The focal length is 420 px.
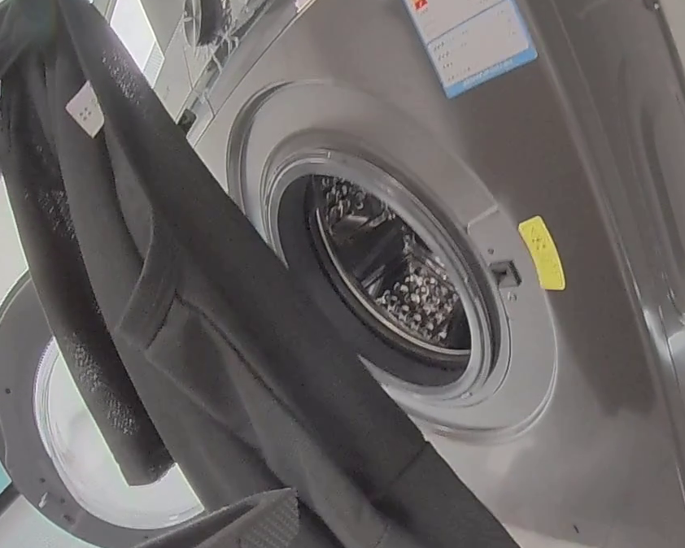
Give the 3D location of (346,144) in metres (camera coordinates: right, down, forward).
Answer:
(0.001, -0.111, 0.364)

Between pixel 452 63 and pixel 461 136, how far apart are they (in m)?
0.048

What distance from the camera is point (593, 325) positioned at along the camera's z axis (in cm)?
25.9

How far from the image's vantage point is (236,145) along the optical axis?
49.8cm

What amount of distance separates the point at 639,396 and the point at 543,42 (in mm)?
262

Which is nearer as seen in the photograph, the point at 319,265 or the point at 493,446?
the point at 493,446

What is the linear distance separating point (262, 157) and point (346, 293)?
235 mm

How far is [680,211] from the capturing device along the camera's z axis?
301 mm

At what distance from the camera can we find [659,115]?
0.297m

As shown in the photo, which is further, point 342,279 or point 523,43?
point 342,279

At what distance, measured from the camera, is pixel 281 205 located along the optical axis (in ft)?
1.657

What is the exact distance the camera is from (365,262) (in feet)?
2.440

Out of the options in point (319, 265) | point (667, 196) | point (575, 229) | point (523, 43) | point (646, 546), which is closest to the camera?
point (523, 43)

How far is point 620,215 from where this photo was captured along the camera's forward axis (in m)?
0.217

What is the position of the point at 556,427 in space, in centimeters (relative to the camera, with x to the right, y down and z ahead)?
(19.6, 15.0, 35.3)

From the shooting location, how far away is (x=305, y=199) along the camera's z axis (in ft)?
1.742

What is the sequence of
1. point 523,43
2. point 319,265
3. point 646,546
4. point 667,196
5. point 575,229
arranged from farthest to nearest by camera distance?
point 319,265
point 646,546
point 667,196
point 575,229
point 523,43

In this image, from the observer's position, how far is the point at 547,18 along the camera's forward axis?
0.193 metres

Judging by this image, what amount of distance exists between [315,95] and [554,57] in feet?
0.693

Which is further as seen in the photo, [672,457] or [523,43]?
[672,457]

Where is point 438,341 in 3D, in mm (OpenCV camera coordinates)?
(131, 94, 580)

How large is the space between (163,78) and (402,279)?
0.477 m

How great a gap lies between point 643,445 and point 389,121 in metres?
0.345
